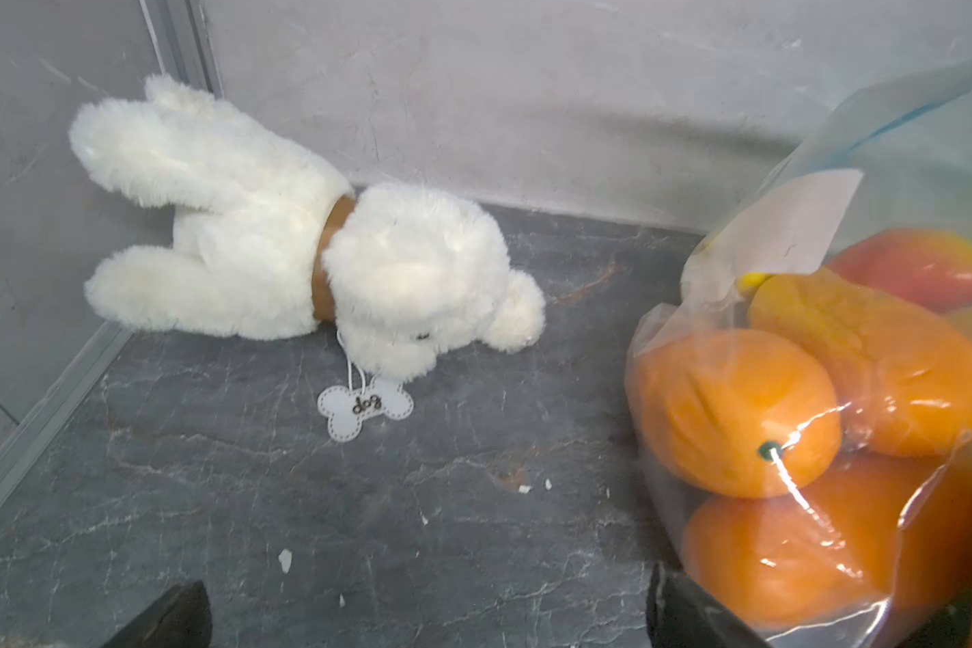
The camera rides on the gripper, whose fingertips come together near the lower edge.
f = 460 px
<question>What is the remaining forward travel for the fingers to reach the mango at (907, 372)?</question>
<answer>92 mm</answer>
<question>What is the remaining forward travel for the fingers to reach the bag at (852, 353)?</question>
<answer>103 mm</answer>
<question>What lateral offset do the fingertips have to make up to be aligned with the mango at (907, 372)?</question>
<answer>right 185 mm</answer>
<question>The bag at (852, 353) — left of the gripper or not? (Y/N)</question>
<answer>N</answer>
